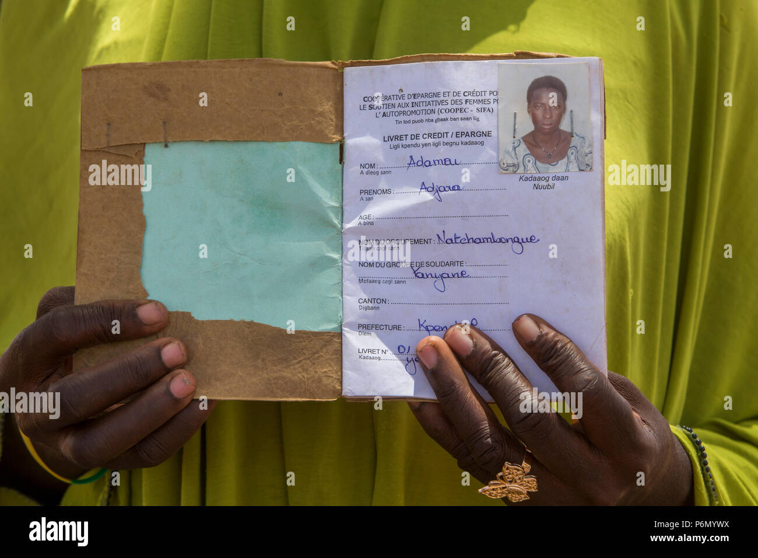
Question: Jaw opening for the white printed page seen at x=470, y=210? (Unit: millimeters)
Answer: 108 mm

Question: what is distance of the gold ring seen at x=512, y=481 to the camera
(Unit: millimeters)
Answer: 295 mm

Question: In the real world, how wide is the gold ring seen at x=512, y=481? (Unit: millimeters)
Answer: 19 mm

